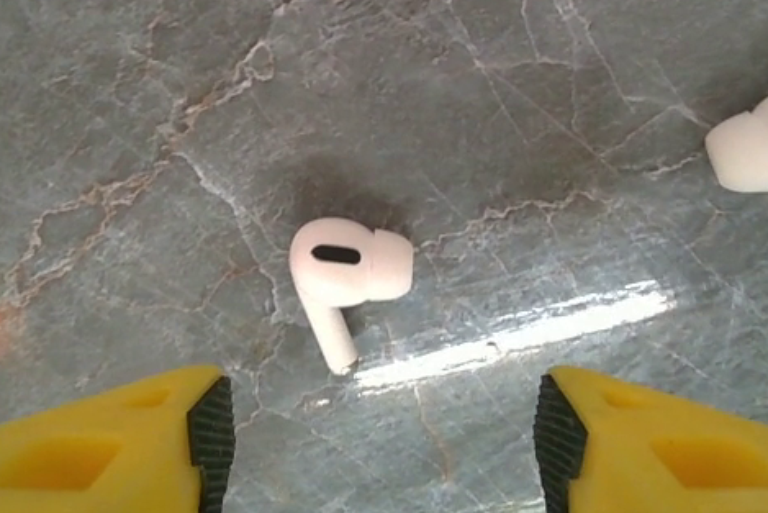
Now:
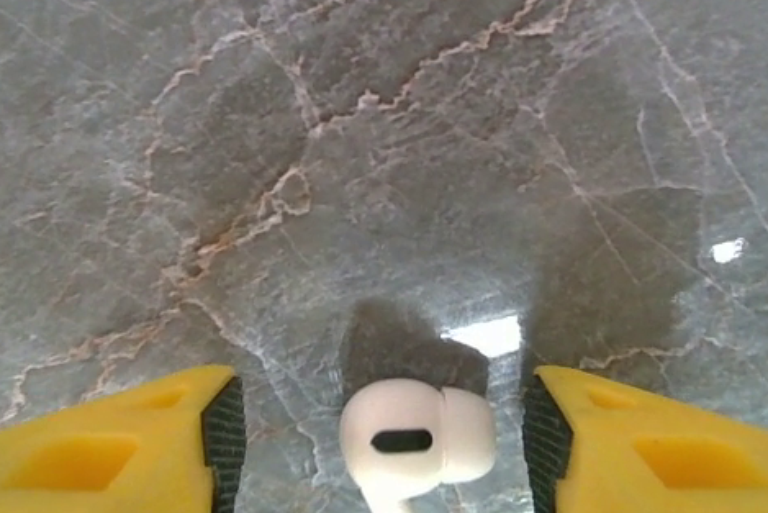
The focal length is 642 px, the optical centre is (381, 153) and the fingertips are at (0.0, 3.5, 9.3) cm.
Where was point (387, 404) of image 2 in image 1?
[327, 230]
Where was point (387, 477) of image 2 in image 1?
[322, 284]
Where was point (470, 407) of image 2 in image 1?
[394, 240]
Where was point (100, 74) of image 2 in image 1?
out of view
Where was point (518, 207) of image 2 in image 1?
[432, 76]
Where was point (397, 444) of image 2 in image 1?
[331, 255]
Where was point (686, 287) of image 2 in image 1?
[564, 148]
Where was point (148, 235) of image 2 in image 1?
[147, 96]
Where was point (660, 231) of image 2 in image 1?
[542, 99]
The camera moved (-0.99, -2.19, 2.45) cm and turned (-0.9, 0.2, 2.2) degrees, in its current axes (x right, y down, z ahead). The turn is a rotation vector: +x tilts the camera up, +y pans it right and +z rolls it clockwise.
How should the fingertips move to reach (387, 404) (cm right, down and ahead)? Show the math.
Same point in image 1: (327, 230)
Lens distortion: small
Without the rotation = (327, 230) rotated by (0.9, -0.2, -2.2) degrees = (328, 222)
Shift in y = 222 - 404 = -182 px
Pixels from centre = 222 - 153 = 69 px
Depth = (focal length * move down - pixels from centre * move ahead) / shift = (642 * (-2.19) - 69 * 2.45) / (-182) = (-1405.98 - 169.05) / (-182) = -1575.03 / (-182) = 8.7 cm
Right of the camera = (x - centre x) * depth / focal length = (387 - 381) * 8.7 / 642 = 0.1 cm
Down from the camera = (y - centre y) * depth / focal length = (404 - 153) * 8.7 / 642 = 3.4 cm
Offset = (right, down, depth) - fingertips = (0.1, 3.4, 8.7) - (0.0, 3.5, 9.3) = (0.1, -0.1, -0.6) cm
Is that point where the fingertips would close? yes
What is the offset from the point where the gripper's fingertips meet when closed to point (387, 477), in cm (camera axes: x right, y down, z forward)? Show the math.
Same point in image 1: (322, 284)
Lens distortion: small
Without the rotation = (322, 284) rotated by (0.9, -0.2, -2.2) degrees = (325, 276)
Shift in y = 276 - 477 = -201 px
Pixels from centre = 276 - 153 = 123 px
Depth = (focal length * move down - pixels from centre * move ahead) / shift = (642 * (-2.19) - 123 * 2.45) / (-201) = (-1405.98 - 301.35) / (-201) = -1707.33 / (-201) = 8.5 cm
Right of the camera = (x - centre x) * depth / focal length = (387 - 381) * 8.5 / 642 = 0.1 cm
Down from the camera = (y - centre y) * depth / focal length = (477 - 153) * 8.5 / 642 = 4.3 cm
Offset = (right, down, depth) - fingertips = (0.1, 4.3, 8.5) - (0.0, 3.5, 9.3) = (0.1, 0.8, -0.8) cm
Is that point where the fingertips would close? yes
